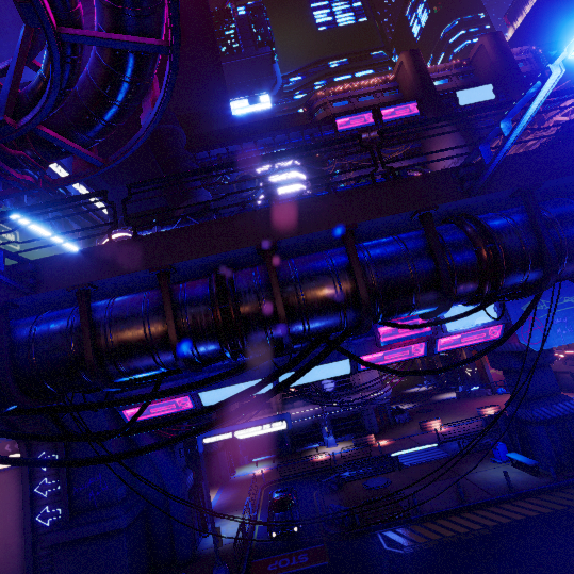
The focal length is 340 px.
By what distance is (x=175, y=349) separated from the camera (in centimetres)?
597

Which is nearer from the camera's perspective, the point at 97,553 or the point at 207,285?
the point at 207,285

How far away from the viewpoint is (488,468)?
24.5 meters

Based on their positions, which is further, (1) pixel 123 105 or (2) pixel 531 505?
(2) pixel 531 505

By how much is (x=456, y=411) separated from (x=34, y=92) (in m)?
47.2

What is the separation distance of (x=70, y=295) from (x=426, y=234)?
703 centimetres

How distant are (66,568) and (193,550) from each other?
676 cm

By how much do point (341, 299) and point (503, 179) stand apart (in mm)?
3731

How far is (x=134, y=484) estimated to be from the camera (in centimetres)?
2114

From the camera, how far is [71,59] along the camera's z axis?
267 inches

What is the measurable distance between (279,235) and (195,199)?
42.2 metres

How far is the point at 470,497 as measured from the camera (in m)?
20.9

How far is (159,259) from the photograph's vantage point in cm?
608

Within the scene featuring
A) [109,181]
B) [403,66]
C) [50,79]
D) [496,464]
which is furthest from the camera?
[403,66]

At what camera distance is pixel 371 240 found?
6995 millimetres

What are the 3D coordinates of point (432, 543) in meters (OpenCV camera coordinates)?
(7.24, 12.79, 17.59)

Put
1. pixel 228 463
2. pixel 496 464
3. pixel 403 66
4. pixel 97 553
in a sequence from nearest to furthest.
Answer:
pixel 97 553 < pixel 496 464 < pixel 228 463 < pixel 403 66

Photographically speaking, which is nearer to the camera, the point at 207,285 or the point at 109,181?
the point at 207,285

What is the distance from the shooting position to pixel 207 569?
19.1m

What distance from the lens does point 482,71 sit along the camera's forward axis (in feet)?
213

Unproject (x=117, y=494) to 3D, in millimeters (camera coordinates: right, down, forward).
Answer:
(-9581, 11691, 19033)

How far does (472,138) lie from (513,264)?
2068 inches

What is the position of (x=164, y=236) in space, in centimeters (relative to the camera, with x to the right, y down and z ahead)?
(-227, -93, 617)
